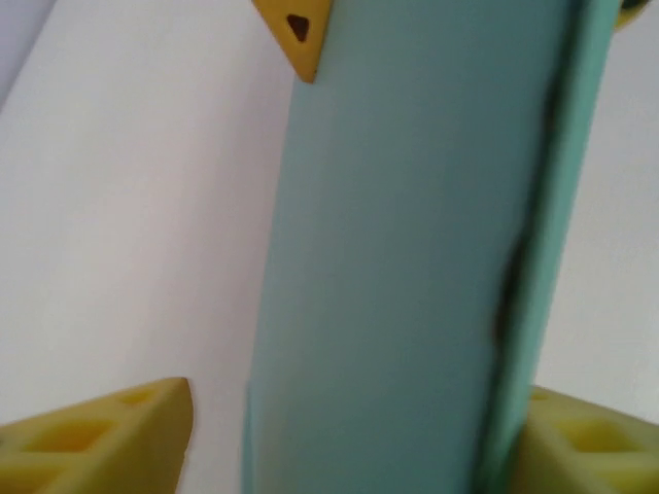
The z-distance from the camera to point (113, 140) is 37 centimetres.
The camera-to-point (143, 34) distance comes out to 40 centimetres.
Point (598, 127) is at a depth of 23 centimetres.
